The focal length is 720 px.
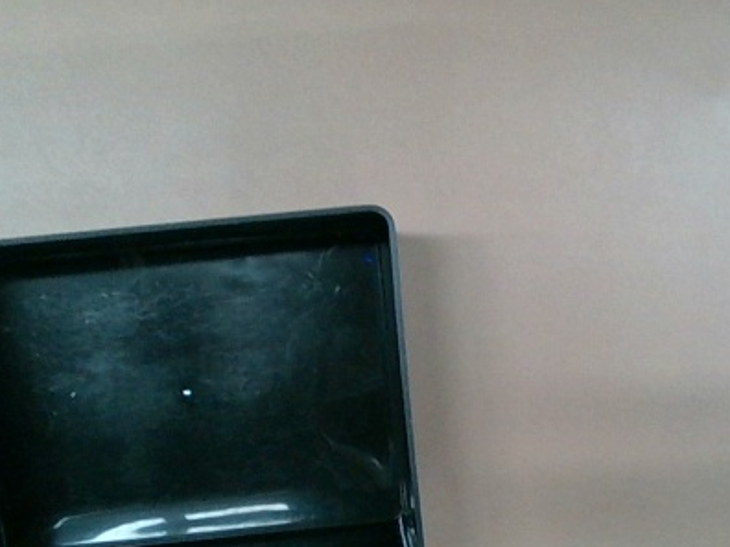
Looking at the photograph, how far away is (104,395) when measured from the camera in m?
0.54

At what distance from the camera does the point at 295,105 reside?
0.53m

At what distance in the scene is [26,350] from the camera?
537 mm

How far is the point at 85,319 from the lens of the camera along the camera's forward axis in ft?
1.76

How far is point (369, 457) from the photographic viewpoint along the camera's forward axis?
535 millimetres

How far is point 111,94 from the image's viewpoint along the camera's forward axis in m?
0.54

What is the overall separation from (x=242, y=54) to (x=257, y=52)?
0.01 m

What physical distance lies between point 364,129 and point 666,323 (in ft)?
0.89

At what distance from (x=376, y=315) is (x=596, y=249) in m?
0.17

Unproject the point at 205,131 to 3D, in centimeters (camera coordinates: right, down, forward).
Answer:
(-11.4, -10.2, 53.6)

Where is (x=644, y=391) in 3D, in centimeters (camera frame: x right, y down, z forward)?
(21.6, 9.1, 53.3)

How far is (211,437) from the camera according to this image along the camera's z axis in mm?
538

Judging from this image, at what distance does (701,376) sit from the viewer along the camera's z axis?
531 mm

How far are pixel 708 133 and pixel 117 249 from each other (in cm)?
44.1

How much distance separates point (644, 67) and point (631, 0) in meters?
0.05

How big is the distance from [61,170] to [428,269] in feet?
0.91

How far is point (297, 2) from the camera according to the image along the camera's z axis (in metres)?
0.53

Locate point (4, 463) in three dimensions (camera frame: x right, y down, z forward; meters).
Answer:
(-0.267, 0.142, 0.539)
